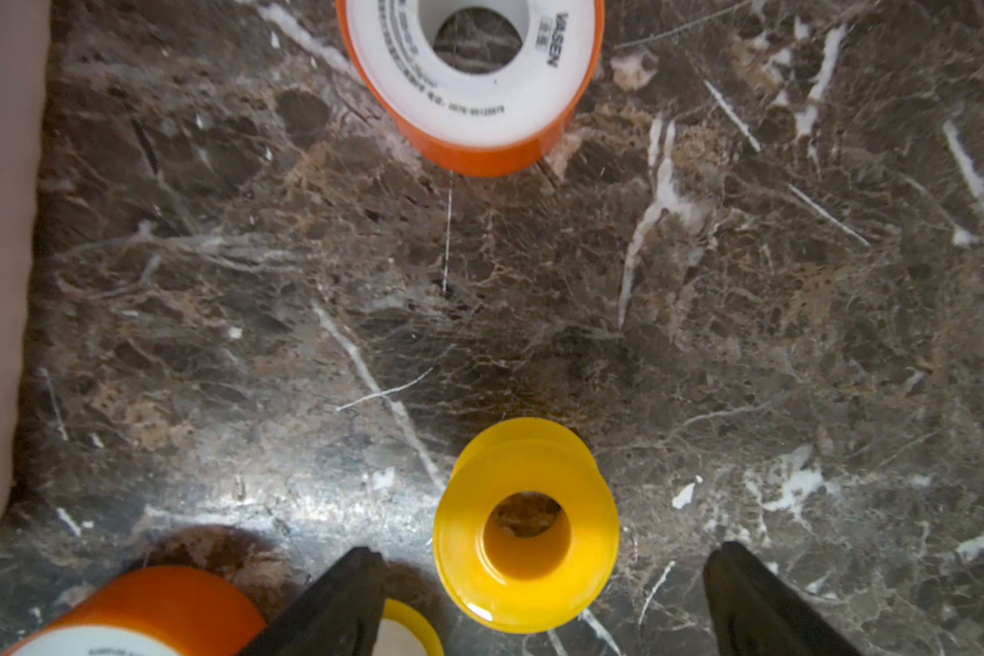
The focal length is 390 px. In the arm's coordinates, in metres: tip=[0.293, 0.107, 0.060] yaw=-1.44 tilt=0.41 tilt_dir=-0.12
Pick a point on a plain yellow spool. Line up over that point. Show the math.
Plain yellow spool: pixel (526, 526)
Spot straight below the gripper: (532, 478)
Error right in the image ≈ -0.002 m
Error up in the image ≈ -0.018 m
Image right, in the arm's axes = (cos(yaw), sin(yaw)) = (cos(-1.44), sin(-1.44)) = (0.130, -0.991)
Image up, in the arm's axes = (-sin(yaw), cos(yaw)) = (0.991, 0.130)
Move = error right × image right + error up × image up = -0.002 × (0.130, -0.991) + (-0.018) × (0.991, 0.130) = (-0.018, 0.000) m
Target = tip + move = (0.293, 0.107) + (-0.018, 0.000) = (0.275, 0.107) m
Length of the move = √((-0.018)² + 0.000²) = 0.018 m
Lined up to begin with (within 0.02 m)? 0.018 < 0.02, so yes
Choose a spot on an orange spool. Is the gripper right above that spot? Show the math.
Orange spool: pixel (473, 78)
Spot straight below the gripper: (532, 478)
Error right in the image ≈ -0.020 m
Error up in the image ≈ 0.119 m
Image right, in the arm's axes = (cos(yaw), sin(yaw)) = (cos(-1.44), sin(-1.44)) = (0.130, -0.991)
Image up, in the arm's axes = (-sin(yaw), cos(yaw)) = (0.991, 0.130)
Move = error right × image right + error up × image up = -0.020 × (0.130, -0.991) + 0.119 × (0.991, 0.130) = (0.115, 0.035) m
Target = tip + move = (0.293, 0.107) + (0.115, 0.035) = (0.408, 0.142) m
Length of the move = √(0.115² + 0.035²) = 0.120 m
Lined up (within 0.02 m)? 0.120 ≥ 0.02, so no
